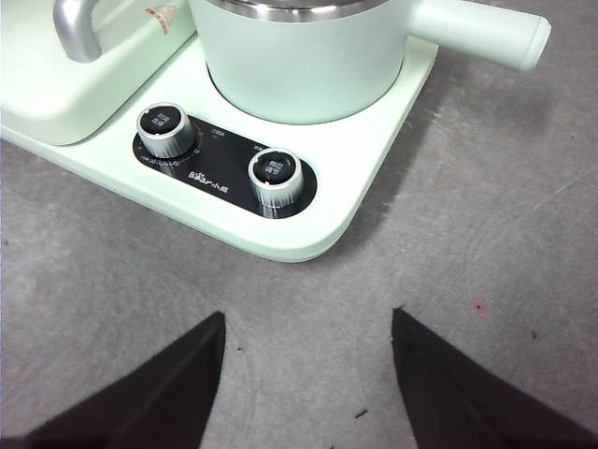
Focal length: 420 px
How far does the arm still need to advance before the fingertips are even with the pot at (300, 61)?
170 millimetres.
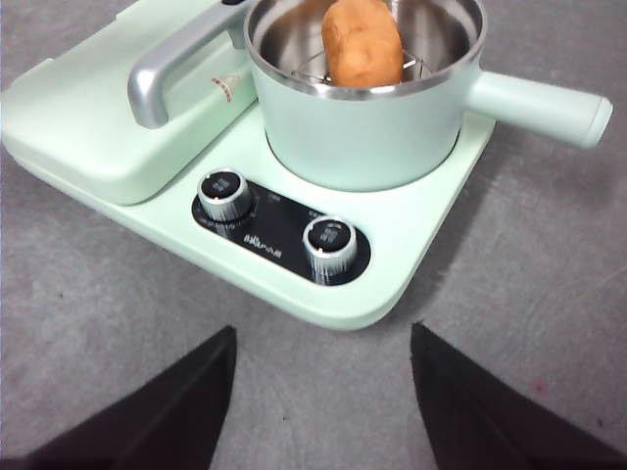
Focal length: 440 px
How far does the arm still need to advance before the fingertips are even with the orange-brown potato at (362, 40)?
208 millimetres.
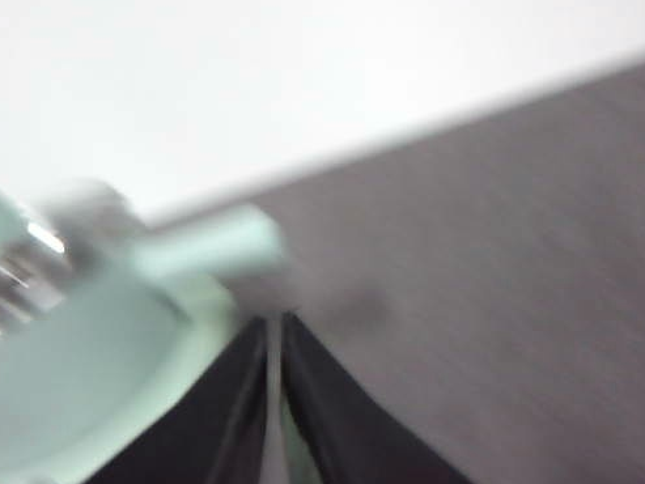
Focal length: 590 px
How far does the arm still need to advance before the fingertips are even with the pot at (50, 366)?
148 millimetres.
